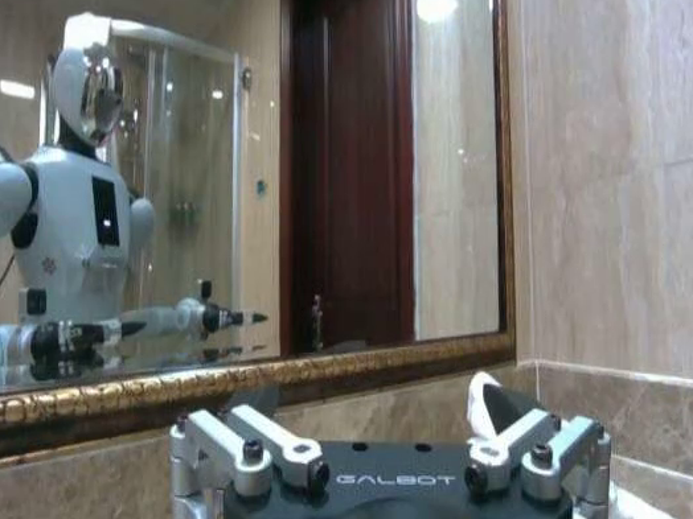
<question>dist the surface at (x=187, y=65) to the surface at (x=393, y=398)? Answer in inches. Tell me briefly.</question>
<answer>Just about 74.8 inches.</answer>
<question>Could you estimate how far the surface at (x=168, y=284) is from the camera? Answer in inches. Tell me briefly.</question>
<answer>89.8 inches.</answer>
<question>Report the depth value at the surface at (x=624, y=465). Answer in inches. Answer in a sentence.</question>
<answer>It's roughly 28.2 inches from the lens.</answer>
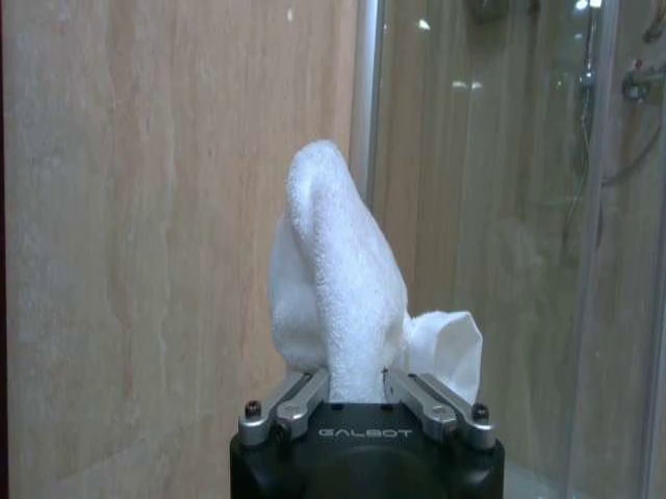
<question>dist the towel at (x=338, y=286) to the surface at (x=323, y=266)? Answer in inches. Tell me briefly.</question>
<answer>Just about 0.4 inches.</answer>
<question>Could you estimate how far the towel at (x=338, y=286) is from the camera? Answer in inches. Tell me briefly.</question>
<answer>6.3 inches.</answer>
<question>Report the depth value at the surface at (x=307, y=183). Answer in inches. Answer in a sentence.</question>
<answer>It's roughly 7.0 inches from the lens.</answer>
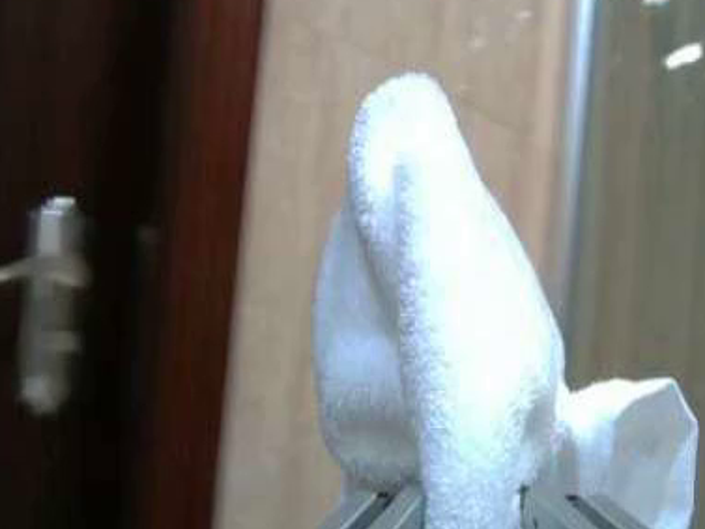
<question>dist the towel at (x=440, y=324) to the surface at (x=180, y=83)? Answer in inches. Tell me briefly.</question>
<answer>Just about 19.9 inches.</answer>
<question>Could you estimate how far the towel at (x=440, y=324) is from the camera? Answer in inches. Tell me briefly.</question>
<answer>6.3 inches.</answer>
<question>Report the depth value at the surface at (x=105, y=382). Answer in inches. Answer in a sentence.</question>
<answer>It's roughly 24.0 inches from the lens.</answer>
